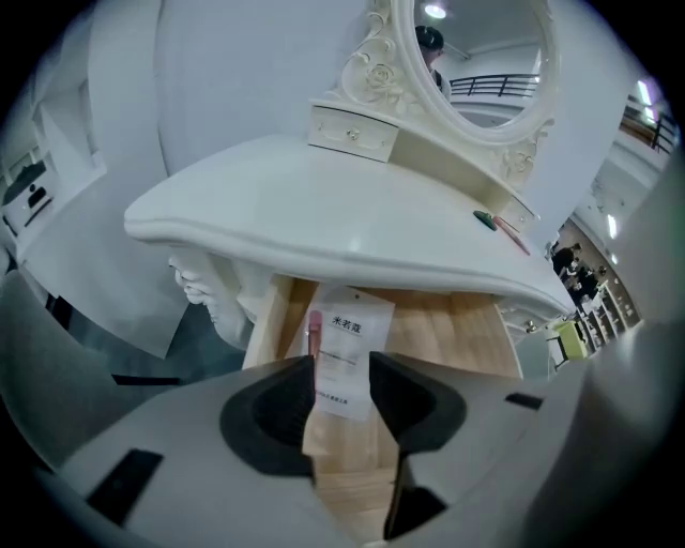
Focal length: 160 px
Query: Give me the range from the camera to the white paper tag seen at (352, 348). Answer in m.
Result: Roughly 0.189 meters
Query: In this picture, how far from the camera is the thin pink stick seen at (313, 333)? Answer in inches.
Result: Roughly 7.5 inches
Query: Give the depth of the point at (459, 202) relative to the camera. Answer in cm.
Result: Roughly 26.7 centimeters
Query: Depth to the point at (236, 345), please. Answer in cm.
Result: Roughly 34.8 centimeters
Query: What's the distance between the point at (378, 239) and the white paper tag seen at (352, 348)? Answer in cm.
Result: Roughly 14.0 centimeters
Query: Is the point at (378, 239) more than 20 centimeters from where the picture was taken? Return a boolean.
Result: False
